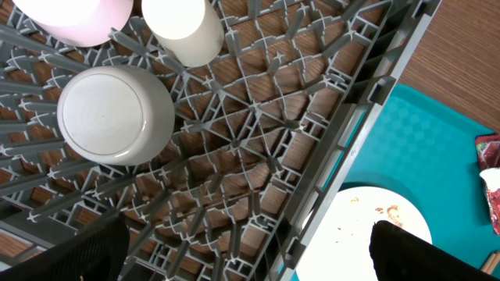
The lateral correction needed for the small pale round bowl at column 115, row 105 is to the left.
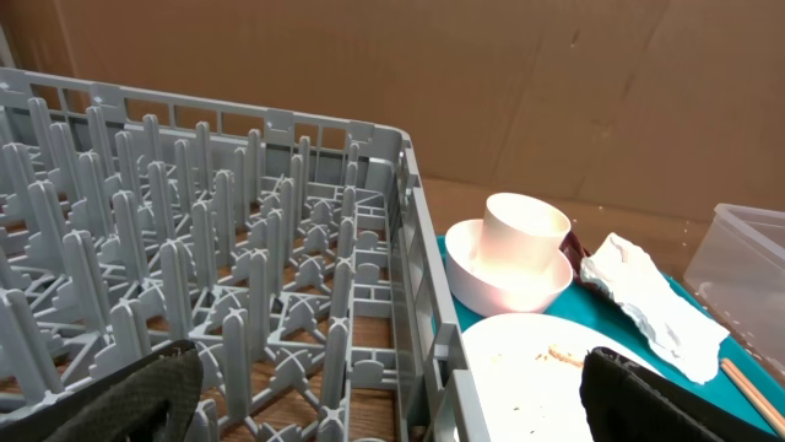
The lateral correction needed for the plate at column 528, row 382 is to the right.
